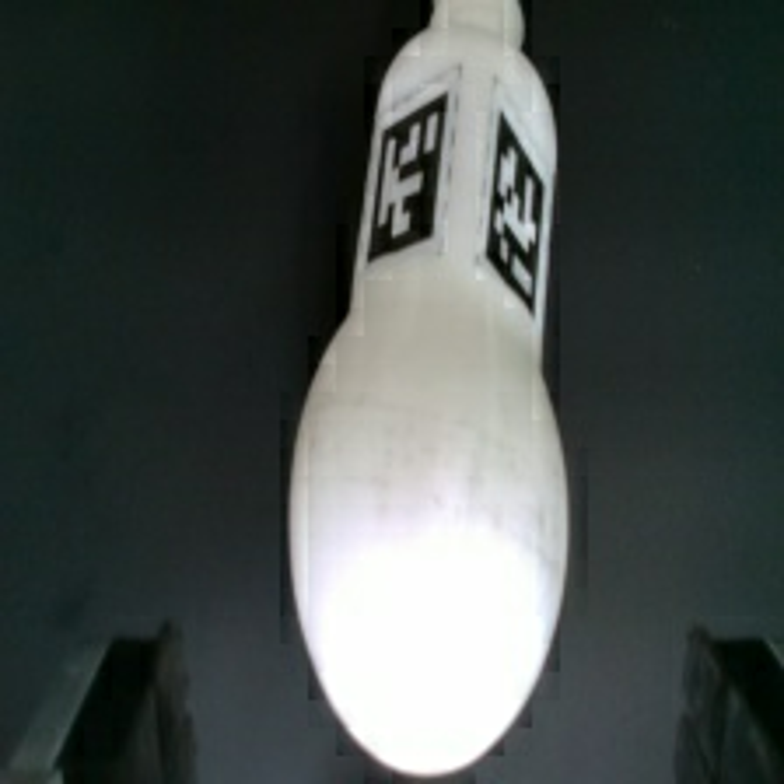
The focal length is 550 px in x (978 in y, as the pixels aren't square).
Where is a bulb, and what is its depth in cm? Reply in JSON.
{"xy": [428, 523], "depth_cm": 9.3}
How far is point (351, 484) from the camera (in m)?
0.10
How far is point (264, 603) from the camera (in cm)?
14.4
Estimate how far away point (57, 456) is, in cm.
13.9
